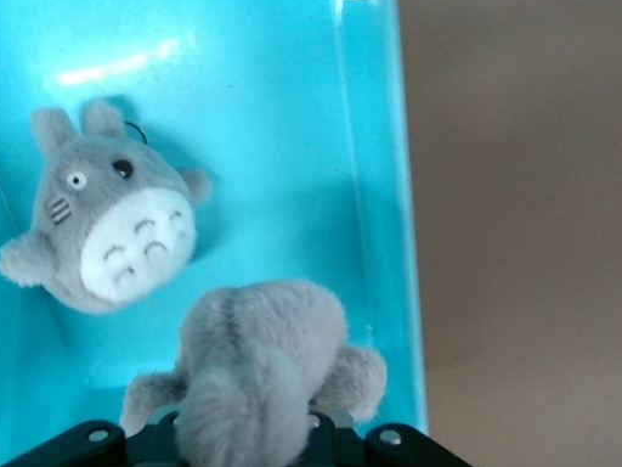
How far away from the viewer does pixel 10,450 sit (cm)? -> about 26.4 centimetres
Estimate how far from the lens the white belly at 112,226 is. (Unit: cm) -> about 22.1 centimetres
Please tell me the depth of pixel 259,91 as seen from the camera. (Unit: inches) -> about 10.4 inches
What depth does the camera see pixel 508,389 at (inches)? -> about 14.0 inches
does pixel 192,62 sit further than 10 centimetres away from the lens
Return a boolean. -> true
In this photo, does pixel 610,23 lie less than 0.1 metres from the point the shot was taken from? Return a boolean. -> false
